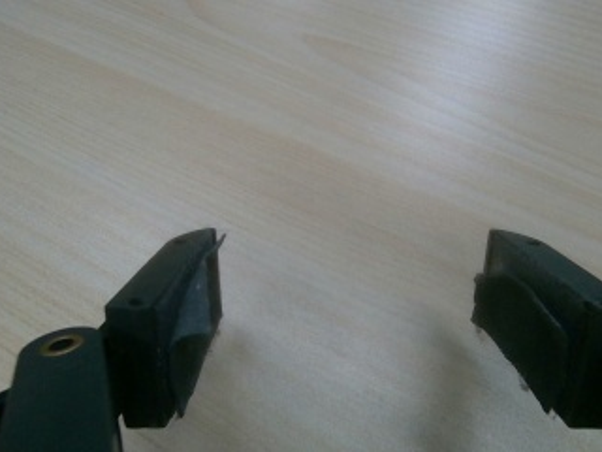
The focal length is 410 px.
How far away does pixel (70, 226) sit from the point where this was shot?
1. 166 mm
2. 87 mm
1.

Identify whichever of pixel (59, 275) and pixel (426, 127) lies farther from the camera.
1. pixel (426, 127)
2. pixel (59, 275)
1.

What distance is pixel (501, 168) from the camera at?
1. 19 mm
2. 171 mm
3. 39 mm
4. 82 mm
2.

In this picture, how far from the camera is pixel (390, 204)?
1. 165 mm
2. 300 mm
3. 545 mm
1.

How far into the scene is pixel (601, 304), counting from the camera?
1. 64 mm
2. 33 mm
1.

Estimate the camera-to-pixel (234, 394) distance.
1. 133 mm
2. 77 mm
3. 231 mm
1.

